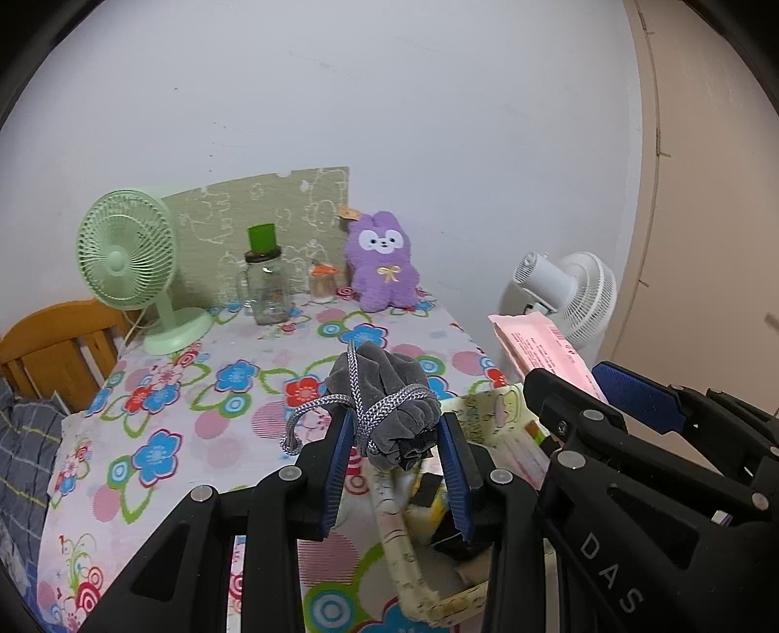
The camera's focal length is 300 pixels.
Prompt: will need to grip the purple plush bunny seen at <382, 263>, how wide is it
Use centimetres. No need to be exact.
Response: 12

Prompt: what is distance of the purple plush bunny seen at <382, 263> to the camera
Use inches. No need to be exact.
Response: 23

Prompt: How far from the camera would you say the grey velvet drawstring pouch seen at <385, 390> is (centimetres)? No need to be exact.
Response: 13

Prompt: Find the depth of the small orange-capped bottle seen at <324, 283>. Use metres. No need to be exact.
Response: 0.60

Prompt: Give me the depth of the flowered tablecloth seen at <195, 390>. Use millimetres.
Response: 386

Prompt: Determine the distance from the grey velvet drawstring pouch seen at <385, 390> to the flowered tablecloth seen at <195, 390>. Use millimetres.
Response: 399

